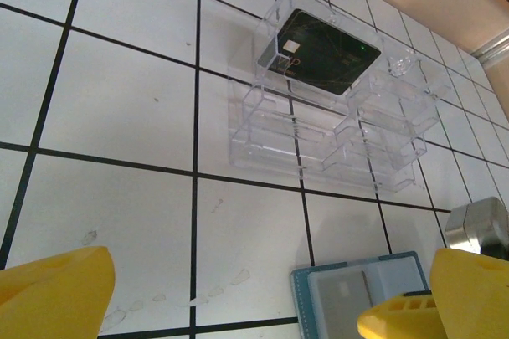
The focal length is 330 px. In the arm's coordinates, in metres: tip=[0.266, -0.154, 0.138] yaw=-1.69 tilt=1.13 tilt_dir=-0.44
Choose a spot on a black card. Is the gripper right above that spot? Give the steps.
Black card: pixel (326, 59)
Spot straight below the gripper: (141, 308)
Gap right in the picture ≈ 0.088 m
Gap up in the picture ≈ 0.177 m
Picture right, in the arm's axes = (cos(yaw), sin(yaw)) = (cos(-1.69), sin(-1.69)) = (-0.119, -0.993)
Picture up, in the arm's axes = (-sin(yaw), cos(yaw)) = (0.993, -0.119)
Move = gap right * picture right + gap up * picture up = 0.088 * (-0.119, -0.993) + 0.177 * (0.993, -0.119) = (0.165, -0.108) m
Target = tip + move = (0.266, -0.154) + (0.165, -0.108) = (0.431, -0.262) m
Distance to move = sqrt(0.165^2 + (-0.108)^2) = 0.197 m
Lined up (within 0.02 m)? 0.197 >= 0.02, so no
